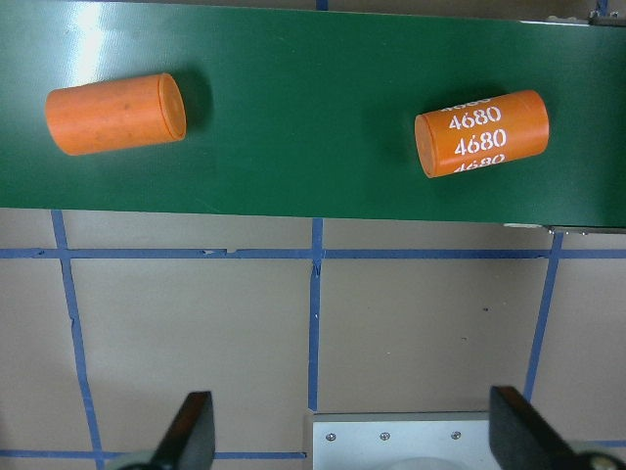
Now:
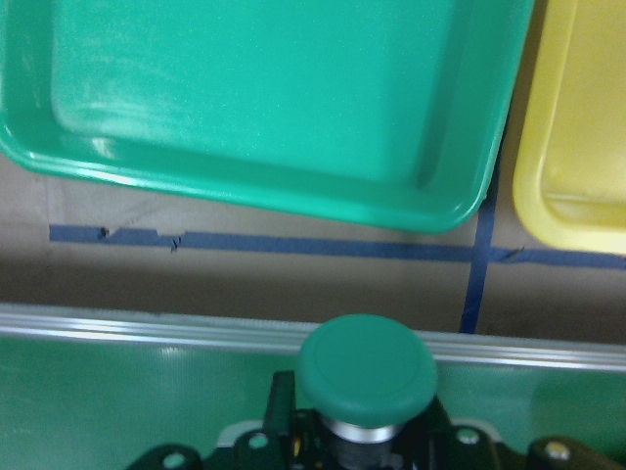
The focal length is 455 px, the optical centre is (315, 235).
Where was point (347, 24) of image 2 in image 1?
out of view
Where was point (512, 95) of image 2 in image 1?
out of view
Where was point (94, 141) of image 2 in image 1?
out of view
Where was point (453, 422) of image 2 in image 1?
on the gripper
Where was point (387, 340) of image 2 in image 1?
out of view
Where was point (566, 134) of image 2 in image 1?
out of view
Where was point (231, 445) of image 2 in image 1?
on the gripper
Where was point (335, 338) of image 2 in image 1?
out of view
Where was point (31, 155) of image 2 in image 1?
out of view
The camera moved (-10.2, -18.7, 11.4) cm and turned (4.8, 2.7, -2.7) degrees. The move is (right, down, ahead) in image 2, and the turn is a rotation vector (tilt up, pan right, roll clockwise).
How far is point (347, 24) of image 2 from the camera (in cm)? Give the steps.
Match in image 1: out of view, so can't triangulate
Estimated depth ≈ 23.5 cm
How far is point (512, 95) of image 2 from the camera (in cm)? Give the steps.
Match in image 1: out of view, so can't triangulate
Estimated depth ≈ 22.8 cm
